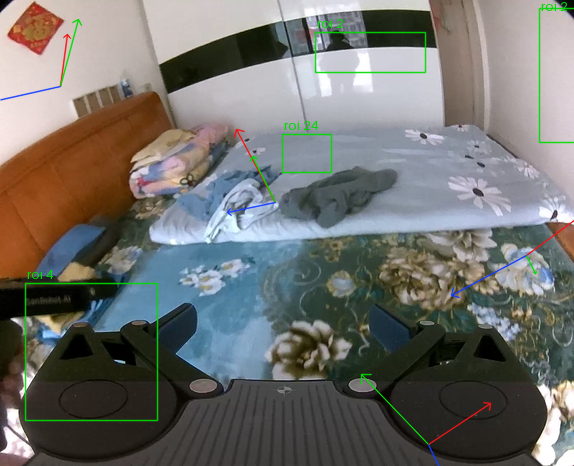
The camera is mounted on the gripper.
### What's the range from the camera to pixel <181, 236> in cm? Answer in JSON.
{"value_cm": 90.3}

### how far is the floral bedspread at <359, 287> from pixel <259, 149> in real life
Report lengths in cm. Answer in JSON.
{"value_cm": 114.8}

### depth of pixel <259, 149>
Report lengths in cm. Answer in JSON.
{"value_cm": 148.6}

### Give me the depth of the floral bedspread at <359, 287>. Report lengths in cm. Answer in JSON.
{"value_cm": 59.6}

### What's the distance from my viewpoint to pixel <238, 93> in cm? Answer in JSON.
{"value_cm": 175.9}

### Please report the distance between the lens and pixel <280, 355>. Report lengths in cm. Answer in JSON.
{"value_cm": 50.2}

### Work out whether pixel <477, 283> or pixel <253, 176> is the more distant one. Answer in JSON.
{"value": "pixel <253, 176>"}

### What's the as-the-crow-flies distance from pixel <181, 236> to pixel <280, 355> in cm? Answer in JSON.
{"value_cm": 59.1}

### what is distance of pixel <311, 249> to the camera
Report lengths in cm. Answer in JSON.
{"value_cm": 74.7}

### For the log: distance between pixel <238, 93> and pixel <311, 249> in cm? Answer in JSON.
{"value_cm": 159.0}

